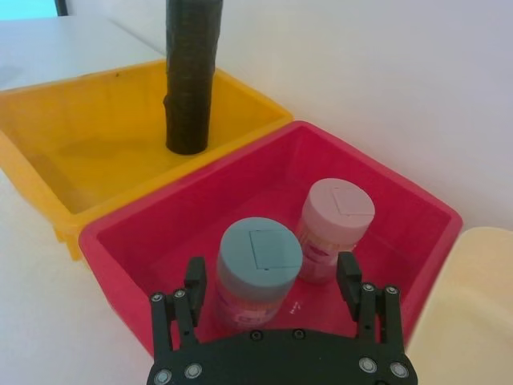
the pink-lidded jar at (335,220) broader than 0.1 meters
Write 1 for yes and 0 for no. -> 0
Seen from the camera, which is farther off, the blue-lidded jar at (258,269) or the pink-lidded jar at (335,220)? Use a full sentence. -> Between the pink-lidded jar at (335,220) and the blue-lidded jar at (258,269), the one that lies farther from the camera is the pink-lidded jar.
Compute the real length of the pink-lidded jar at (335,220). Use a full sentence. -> Tip to tip, the pink-lidded jar at (335,220) measures about 0.085 meters.
